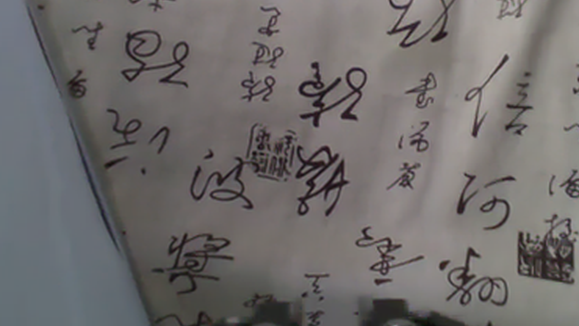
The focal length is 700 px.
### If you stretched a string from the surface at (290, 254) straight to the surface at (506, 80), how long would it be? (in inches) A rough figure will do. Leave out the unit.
6

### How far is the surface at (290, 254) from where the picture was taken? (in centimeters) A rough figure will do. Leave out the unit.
41

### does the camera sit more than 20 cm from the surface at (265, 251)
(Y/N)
Y.

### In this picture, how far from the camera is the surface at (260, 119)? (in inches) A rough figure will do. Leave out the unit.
17

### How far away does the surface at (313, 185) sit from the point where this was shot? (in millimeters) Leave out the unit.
418

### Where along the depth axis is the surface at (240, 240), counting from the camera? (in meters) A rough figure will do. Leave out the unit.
0.42

